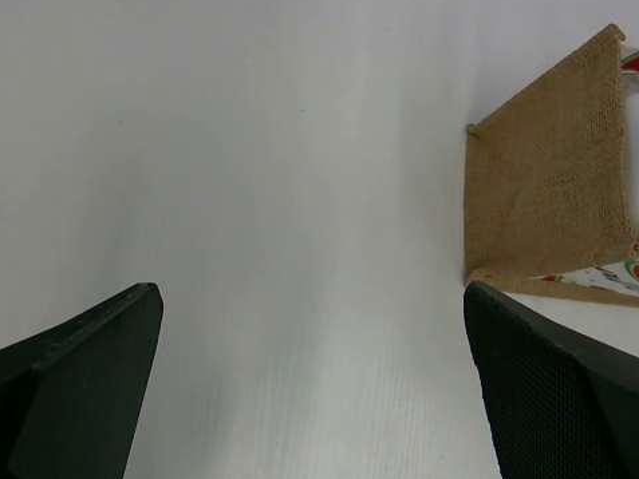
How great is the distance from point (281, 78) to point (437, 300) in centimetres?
21.1

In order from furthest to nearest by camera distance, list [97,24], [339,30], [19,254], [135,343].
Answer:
[339,30] → [97,24] → [19,254] → [135,343]

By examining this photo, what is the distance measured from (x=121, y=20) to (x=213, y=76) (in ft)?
0.27

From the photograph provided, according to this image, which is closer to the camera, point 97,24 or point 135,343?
point 135,343

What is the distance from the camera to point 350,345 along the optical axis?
38.1cm

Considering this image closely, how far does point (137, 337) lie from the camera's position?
13.1 cm

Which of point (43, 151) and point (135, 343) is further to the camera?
point (43, 151)

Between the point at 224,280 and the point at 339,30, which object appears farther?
the point at 339,30

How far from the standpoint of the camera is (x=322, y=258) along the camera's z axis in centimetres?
38.8

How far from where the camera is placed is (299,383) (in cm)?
36.7

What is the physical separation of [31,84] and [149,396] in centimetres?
23.3

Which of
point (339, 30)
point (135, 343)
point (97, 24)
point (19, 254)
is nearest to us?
point (135, 343)

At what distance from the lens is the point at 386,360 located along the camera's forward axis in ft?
1.27

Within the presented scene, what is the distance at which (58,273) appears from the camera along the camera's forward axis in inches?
13.44

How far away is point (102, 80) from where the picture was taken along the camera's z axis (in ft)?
1.22

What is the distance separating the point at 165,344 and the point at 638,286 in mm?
302

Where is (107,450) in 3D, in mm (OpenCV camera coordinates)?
(-46, 46, 113)

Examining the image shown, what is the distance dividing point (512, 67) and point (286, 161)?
22.8 cm

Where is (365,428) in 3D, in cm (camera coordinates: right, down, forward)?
(3.2, 13.4, 37.3)

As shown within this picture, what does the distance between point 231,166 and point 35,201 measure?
0.445ft

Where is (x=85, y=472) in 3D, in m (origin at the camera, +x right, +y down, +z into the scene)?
(-0.046, 0.046, 0.102)

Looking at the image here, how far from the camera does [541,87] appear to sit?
0.35 meters

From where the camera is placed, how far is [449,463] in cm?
38.4
